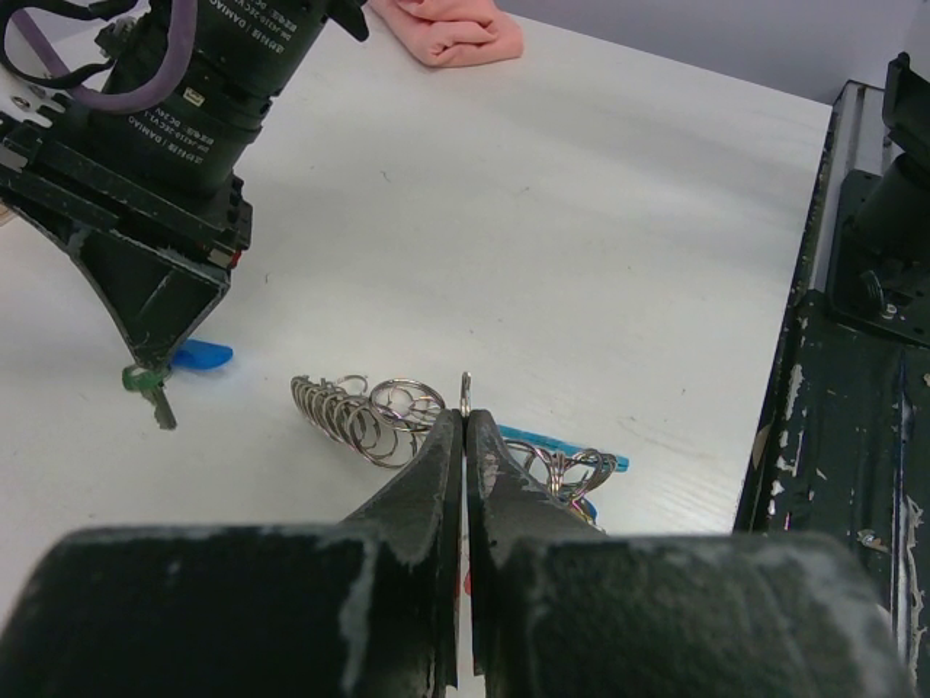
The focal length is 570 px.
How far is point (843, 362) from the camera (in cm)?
35.1
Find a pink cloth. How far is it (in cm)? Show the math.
Location: (446, 32)
Edges: (394, 33), (520, 33)
Size in pixels = 520 − 394 = 126 px
Real size ≈ 13.2 cm
Depth = focal length × real size / size in pixels = 570 × 13.2 / 126 = 59.7 cm
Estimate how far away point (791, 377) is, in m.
0.341
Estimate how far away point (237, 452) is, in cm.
28.4
